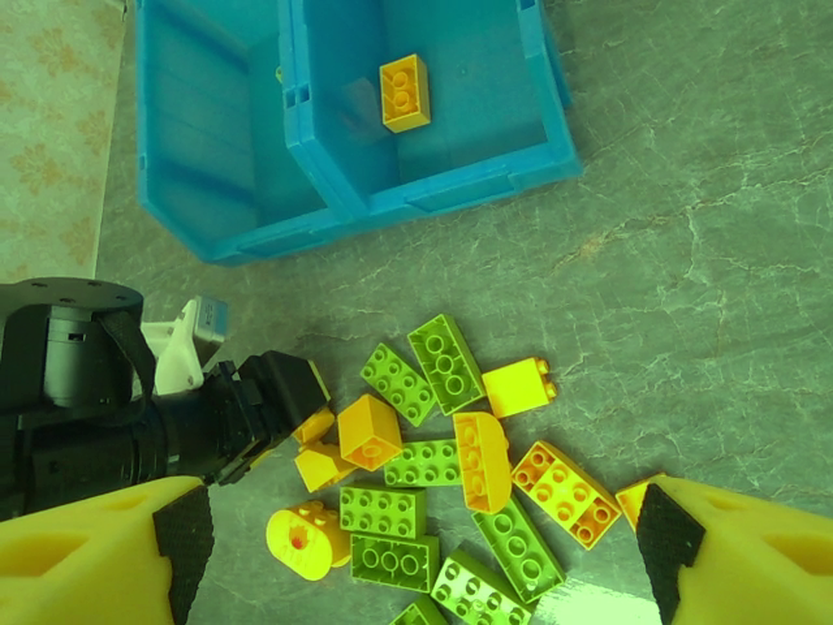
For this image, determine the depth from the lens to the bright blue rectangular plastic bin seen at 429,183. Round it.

33 cm

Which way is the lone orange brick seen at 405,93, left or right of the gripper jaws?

left

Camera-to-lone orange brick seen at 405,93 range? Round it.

38 cm

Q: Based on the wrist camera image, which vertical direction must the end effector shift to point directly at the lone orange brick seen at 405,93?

up

